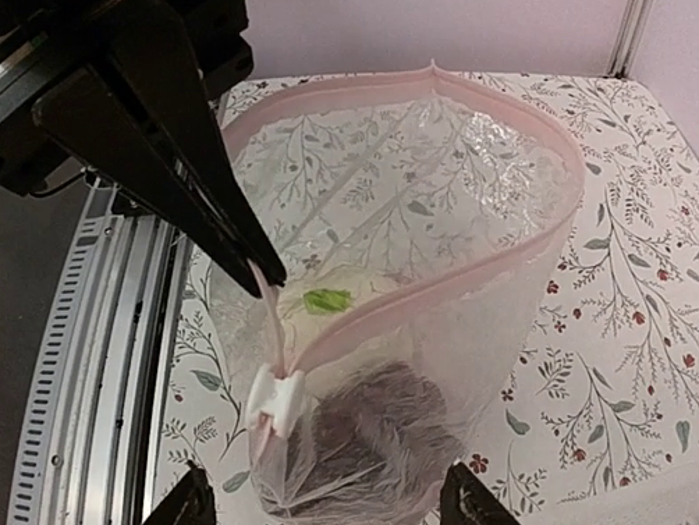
How far does point <158, 458> lie from the point of view of this shot? Roughly is fine.
37 cm
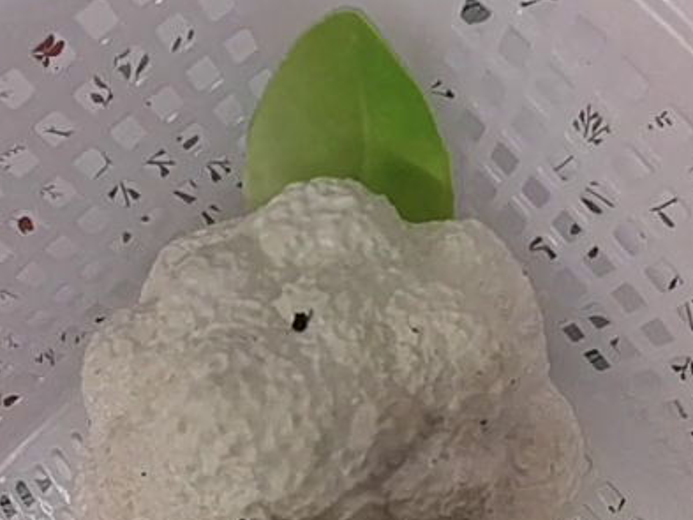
How far does point <16, 443> lie from the point of view of this shot? Roughly is fine.
17 cm
